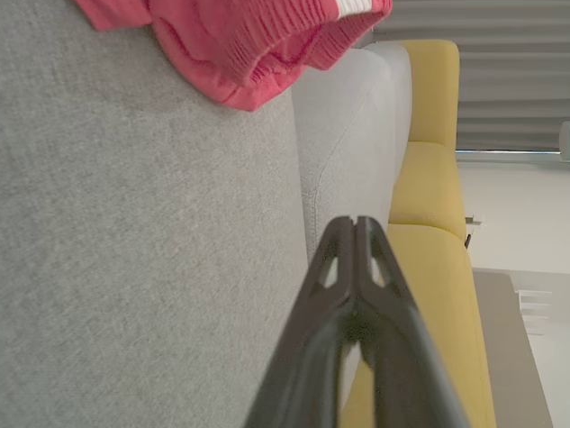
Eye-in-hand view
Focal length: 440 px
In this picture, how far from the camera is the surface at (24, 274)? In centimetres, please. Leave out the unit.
13.2
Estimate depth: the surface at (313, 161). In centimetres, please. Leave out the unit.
67.2
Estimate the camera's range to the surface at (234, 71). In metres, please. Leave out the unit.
0.174
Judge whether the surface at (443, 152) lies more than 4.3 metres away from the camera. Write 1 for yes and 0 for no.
0
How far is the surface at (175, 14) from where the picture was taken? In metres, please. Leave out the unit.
0.153
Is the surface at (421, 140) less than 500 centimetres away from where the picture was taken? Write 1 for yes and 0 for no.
1
